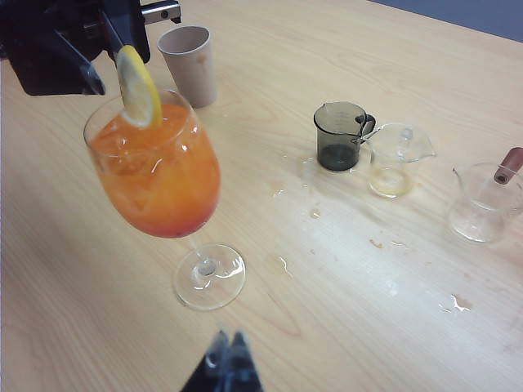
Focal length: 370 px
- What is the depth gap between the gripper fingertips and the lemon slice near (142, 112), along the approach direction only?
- Approx. 6.4 in.
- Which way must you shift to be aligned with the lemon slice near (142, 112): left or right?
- Going by the photo, left.
